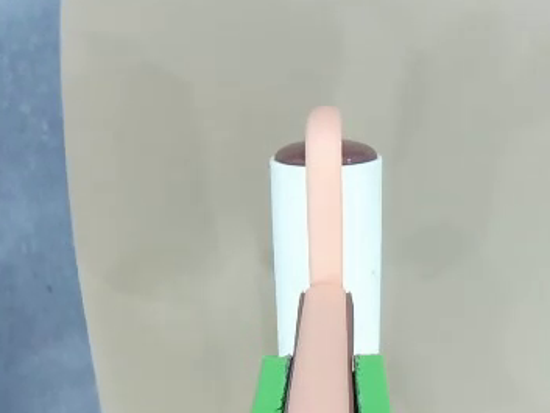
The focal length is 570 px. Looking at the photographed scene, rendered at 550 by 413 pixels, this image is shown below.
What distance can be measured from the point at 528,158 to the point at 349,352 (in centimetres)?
23.9

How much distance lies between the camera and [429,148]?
12.60 inches

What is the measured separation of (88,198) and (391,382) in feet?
0.701

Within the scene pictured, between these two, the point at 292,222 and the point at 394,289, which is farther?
the point at 394,289

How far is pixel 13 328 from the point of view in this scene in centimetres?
118.9

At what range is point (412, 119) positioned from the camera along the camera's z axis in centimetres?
31.7

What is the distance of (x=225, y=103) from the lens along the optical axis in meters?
0.309

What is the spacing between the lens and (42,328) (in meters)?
1.193

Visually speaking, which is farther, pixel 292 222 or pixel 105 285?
pixel 105 285

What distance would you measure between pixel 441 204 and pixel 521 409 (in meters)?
0.158

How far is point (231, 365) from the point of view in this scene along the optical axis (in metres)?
0.328

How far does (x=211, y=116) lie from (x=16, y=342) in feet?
3.630

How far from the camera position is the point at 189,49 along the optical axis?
304 millimetres

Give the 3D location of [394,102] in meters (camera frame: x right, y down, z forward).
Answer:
(0.068, -0.060, 0.316)

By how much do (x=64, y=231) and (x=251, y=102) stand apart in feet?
3.200

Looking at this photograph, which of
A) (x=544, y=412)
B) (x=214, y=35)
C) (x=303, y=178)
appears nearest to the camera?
(x=303, y=178)

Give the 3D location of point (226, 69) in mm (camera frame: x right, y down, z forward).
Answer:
(-27, -76, 307)

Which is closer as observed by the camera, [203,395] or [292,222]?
[292,222]

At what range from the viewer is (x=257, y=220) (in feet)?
1.045

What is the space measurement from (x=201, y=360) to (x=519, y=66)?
0.862 feet

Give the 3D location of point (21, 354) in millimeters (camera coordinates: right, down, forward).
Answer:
(-594, 334, 1196)

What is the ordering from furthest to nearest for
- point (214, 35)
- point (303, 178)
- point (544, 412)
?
point (544, 412) → point (214, 35) → point (303, 178)

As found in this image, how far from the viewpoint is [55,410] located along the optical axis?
3.996 ft
